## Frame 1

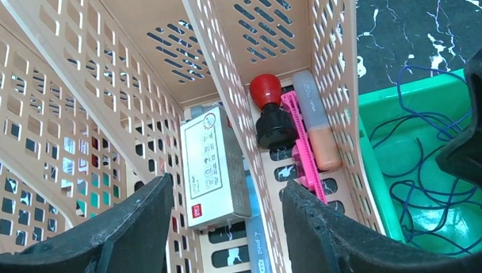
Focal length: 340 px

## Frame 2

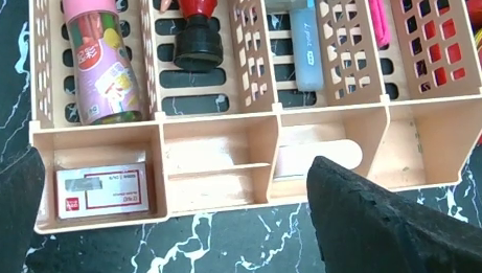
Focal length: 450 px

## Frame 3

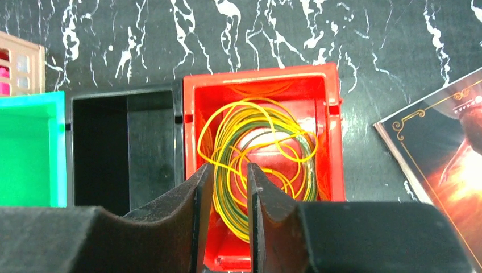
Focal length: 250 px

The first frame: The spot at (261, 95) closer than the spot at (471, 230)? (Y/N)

N

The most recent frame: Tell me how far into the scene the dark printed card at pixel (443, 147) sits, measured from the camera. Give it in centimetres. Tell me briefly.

Maybe 21.6cm.

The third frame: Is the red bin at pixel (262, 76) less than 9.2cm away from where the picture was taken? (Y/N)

N

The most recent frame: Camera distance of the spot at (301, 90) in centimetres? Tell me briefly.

Roughly 22.0cm.

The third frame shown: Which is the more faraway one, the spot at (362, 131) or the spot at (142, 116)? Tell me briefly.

I think the spot at (142, 116).

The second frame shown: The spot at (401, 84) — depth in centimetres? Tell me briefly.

43.4cm, roughly.

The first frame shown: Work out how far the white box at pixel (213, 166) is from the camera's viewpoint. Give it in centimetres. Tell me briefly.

32.8cm or so.

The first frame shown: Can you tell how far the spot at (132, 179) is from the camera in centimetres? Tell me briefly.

Maybe 39.4cm.

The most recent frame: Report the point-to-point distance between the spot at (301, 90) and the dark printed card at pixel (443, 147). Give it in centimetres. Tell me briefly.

13.6cm or so.

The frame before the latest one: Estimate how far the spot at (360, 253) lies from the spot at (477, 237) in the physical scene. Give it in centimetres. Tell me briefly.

3.0cm or so.

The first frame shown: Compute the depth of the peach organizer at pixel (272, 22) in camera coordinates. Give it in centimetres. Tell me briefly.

Somewhere near 31.7cm.

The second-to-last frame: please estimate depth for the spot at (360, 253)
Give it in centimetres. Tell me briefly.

About 11.1cm from the camera.

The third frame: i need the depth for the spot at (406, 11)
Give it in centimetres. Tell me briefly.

It's roughly 23.8cm from the lens.

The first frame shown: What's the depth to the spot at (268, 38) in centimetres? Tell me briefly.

I'd say 33.4cm.

